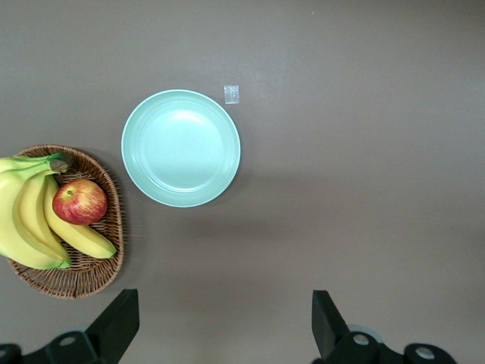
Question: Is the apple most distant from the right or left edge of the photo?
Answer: right

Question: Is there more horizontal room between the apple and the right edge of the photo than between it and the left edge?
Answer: yes

